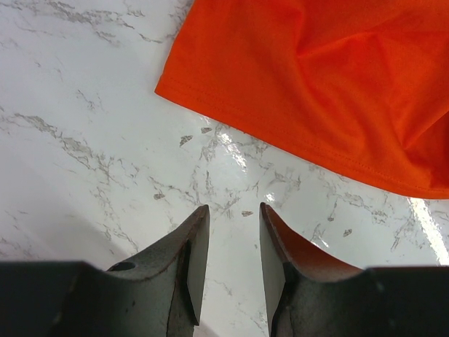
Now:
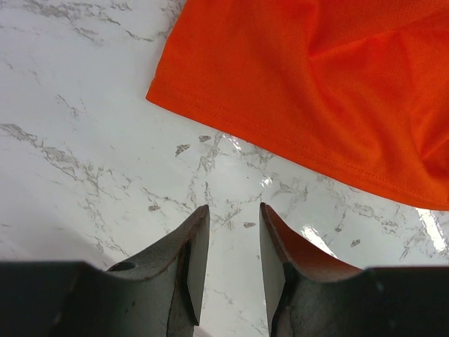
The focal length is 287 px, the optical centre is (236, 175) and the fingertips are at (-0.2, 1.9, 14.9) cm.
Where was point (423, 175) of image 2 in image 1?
[406, 164]
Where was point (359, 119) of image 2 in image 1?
[344, 111]
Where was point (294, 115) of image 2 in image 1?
[286, 108]
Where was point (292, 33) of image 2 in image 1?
[282, 34]
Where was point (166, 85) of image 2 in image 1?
[173, 80]
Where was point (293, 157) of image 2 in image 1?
[286, 147]
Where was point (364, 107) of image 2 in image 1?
[347, 100]
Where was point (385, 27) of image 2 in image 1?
[361, 28]
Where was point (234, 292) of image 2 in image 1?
[234, 283]
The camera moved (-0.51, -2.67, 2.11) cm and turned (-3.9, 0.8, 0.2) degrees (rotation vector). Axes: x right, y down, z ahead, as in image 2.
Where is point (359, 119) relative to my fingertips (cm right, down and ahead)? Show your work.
Match in image 1: (344, 111)
Lens distortion: small
With the camera's turn undone = (344, 111) rotated by (3.9, -0.8, -0.2) degrees = (341, 90)
Disparity in y = 90 − 119 = -29 px
Pixels from centre = 90 − 175 = -85 px
Depth = (focal length × move down − pixels from centre × move ahead) ÷ disparity = (287 × (-2.67) − (-85) × 2.11) ÷ (-29) = (-766.29 − (-179.35)) ÷ (-29) = -586.94 ÷ (-29) = 20.2 cm
Right of the camera = (x − centre x) × depth ÷ focal length = (359 − 236) × 20.2 ÷ 287 = 8.7 cm
Down from the camera = (y − centre y) × depth ÷ focal length = (119 − 175) × 20.2 ÷ 287 = -3.9 cm
Offset = (right, down, depth) − fingertips = (8.7, -3.9, 20.2) − (-0.2, 1.9, 14.9) = (8.9, -5.8, 5.3) cm
Would the fingertips close on that exact spot? no
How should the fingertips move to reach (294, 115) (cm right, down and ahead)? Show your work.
Match in image 1: (286, 108)
Lens distortion: small
With the camera's turn undone = (286, 108) rotated by (3.9, -0.8, -0.2) degrees = (282, 87)
Disparity in y = 87 − 115 = -28 px
Pixels from centre = 87 − 175 = -88 px
Depth = (focal length × move down − pixels from centre × move ahead) ÷ disparity = (287 × (-2.67) − (-88) × 2.11) ÷ (-28) = (-766.29 − (-185.68)) ÷ (-28) = -580.61 ÷ (-28) = 20.7 cm
Right of the camera = (x − centre x) × depth ÷ focal length = (294 − 236) × 20.7 ÷ 287 = 4.2 cm
Down from the camera = (y − centre y) × depth ÷ focal length = (115 − 175) × 20.7 ÷ 287 = -4.3 cm
Offset = (right, down, depth) − fingertips = (4.2, -4.3, 20.7) − (-0.2, 1.9, 14.9) = (4.4, -6.2, 5.8) cm
Would the fingertips close on that exact spot? no
